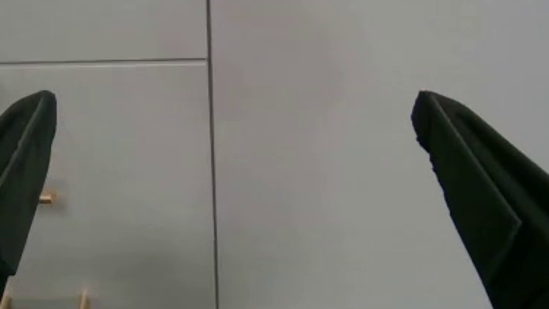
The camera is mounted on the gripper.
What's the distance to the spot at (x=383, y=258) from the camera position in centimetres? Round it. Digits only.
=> 56
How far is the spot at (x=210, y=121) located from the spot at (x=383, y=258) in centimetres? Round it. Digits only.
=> 29
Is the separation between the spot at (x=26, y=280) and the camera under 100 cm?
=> yes
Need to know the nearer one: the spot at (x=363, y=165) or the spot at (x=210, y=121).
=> spot at (x=210, y=121)
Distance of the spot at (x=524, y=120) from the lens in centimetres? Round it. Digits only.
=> 40
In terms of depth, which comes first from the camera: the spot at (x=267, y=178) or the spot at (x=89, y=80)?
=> spot at (x=89, y=80)
